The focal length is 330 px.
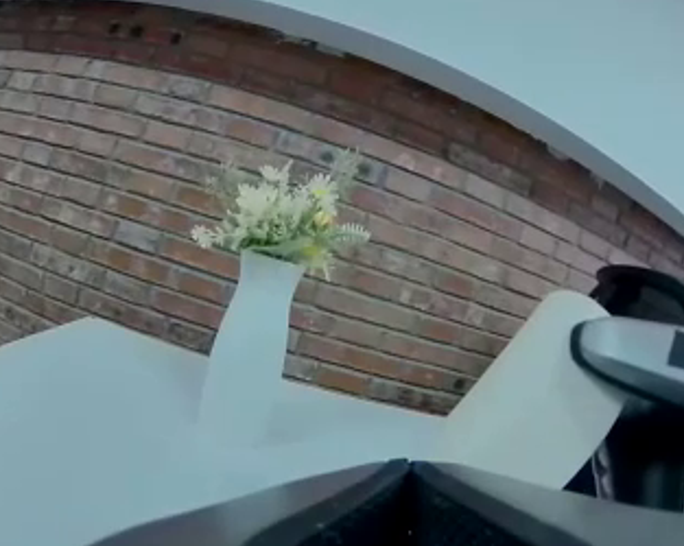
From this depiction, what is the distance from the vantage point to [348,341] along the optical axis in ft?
2.460

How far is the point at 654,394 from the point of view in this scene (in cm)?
9.8

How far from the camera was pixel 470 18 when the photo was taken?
569 millimetres

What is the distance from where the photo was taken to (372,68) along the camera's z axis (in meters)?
0.712

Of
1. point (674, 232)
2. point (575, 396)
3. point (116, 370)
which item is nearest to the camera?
point (575, 396)

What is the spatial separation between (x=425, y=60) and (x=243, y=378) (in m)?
0.653

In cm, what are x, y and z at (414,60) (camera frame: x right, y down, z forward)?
(13.2, -43.9, 60.6)

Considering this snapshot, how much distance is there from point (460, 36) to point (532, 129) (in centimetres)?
26.9

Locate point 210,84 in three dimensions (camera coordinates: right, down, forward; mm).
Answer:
(-311, -432, 710)

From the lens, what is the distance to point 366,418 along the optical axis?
55.0 centimetres

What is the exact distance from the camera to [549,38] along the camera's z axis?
573mm

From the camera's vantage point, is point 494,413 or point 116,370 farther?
point 116,370

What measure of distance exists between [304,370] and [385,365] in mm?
189

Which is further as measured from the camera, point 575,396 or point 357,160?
point 357,160

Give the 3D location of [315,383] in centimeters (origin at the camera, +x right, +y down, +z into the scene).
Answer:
(-6.6, 25.7, 75.4)

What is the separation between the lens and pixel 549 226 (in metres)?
0.745

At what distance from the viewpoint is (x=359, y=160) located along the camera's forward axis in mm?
727

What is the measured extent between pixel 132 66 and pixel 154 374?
0.728m

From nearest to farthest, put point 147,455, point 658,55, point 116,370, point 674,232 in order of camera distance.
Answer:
point 147,455, point 116,370, point 658,55, point 674,232

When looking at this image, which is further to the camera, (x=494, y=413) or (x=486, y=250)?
(x=486, y=250)

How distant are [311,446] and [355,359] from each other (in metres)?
0.341

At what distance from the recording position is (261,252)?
14.15 inches

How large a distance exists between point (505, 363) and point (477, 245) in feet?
2.158
